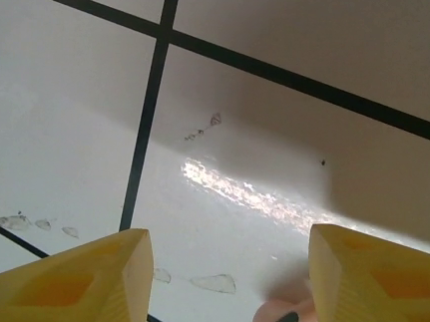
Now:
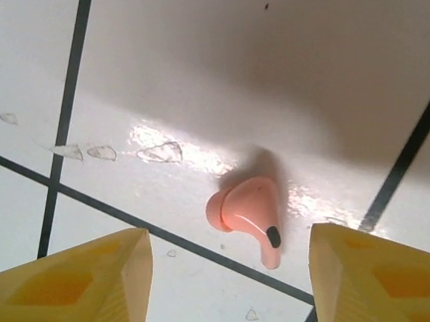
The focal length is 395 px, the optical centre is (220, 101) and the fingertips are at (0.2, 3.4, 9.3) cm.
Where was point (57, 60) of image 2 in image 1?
[115, 190]
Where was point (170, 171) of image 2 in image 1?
[223, 301]
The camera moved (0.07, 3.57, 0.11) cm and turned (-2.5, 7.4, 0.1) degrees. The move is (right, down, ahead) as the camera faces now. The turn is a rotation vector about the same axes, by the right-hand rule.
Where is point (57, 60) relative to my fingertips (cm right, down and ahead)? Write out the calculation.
Match in image 1: (115, 190)
Lens distortion: small
With the camera's turn undone = (115, 190) rotated by (2.5, -7.4, -0.1) degrees = (60, 176)
Parallax in y = 176 - 60 = 116 px
Pixels from centre = 176 - 101 = 75 px
Depth = (focal length × move down - pixels from centre × move ahead) / parallax = (395 × 3.57 - 75 × 0.11) / 116 = (1410.15 - 8.25) / 116 = 1401.9 / 116 = 12.1 cm
Right of the camera = (x - centre x) × depth / focal length = (57 - 220) × 12.1 / 395 = -5.0 cm
Down from the camera = (y - centre y) × depth / focal length = (60 - 101) × 12.1 / 395 = -1.3 cm
Offset = (right, down, depth) - fingertips = (-5.0, -1.3, 12.1) - (0.2, 3.4, 9.3) = (-5.2, -4.7, 2.8) cm
Would the fingertips close on that exact spot? no
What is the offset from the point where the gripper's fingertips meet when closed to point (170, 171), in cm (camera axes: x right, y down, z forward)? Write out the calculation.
Match in image 1: (223, 301)
Lens distortion: small
With the camera's turn undone = (223, 301) rotated by (2.5, -7.4, -0.1) degrees = (173, 281)
Parallax in y = 281 - 171 = 110 px
Pixels from centre = 281 - 101 = 180 px
Depth = (focal length × move down - pixels from centre × move ahead) / parallax = (395 × 3.57 - 180 × 0.11) / 110 = (1410.15 - 19.8) / 110 = 1390.35 / 110 = 12.6 cm
Right of the camera = (x - centre x) × depth / focal length = (170 - 220) × 12.6 / 395 = -1.6 cm
Down from the camera = (y - centre y) × depth / focal length = (171 - 101) × 12.6 / 395 = 2.2 cm
Offset = (right, down, depth) - fingertips = (-1.6, 2.2, 12.6) - (0.2, 3.4, 9.3) = (-1.8, -1.2, 3.3) cm
Would the fingertips close on that exact spot? no
